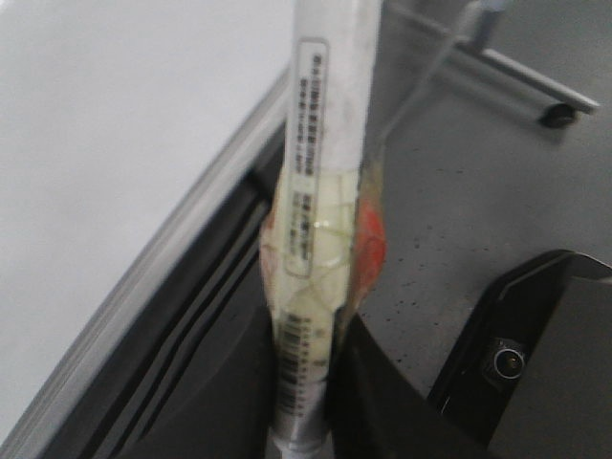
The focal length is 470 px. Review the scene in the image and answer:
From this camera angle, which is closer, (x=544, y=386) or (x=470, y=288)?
(x=544, y=386)

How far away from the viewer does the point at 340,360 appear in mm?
94

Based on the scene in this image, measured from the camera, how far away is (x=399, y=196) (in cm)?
108.5

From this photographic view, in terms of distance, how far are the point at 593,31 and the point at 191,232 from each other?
1224 mm

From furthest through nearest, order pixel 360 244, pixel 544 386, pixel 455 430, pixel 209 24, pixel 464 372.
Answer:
1. pixel 464 372
2. pixel 544 386
3. pixel 209 24
4. pixel 360 244
5. pixel 455 430

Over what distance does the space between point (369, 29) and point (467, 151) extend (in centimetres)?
108.4

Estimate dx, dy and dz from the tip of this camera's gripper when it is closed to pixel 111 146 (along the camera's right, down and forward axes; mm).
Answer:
(-87, -62, 97)

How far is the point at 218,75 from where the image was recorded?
234 millimetres

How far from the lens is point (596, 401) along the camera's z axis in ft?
2.062

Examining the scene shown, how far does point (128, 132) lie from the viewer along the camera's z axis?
0.708 feet

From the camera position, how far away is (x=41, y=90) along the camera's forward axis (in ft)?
0.624

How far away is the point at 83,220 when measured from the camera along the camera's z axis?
21.6cm

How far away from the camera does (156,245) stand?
0.790 ft

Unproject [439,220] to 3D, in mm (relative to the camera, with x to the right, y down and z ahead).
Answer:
(298, 22, 1060)

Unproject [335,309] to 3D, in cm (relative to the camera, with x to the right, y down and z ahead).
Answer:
(0.6, 1.9, 9.2)

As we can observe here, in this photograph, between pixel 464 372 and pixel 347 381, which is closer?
pixel 347 381

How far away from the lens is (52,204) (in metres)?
0.205

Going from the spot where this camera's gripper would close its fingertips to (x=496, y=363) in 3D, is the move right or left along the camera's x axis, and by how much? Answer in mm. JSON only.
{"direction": "right", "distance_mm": 320}

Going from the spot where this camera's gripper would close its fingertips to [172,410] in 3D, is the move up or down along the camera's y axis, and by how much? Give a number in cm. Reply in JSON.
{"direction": "down", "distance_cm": 16.9}

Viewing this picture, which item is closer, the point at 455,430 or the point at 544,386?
the point at 455,430

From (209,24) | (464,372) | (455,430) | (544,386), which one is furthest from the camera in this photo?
(464,372)

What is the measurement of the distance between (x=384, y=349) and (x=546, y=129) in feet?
2.023

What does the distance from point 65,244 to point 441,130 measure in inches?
39.98

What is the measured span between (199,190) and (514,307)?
0.784 m

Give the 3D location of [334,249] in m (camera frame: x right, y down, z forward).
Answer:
(0.005, 0.007, 0.087)

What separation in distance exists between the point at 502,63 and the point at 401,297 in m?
0.569

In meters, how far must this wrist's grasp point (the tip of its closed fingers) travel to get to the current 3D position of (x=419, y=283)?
0.954
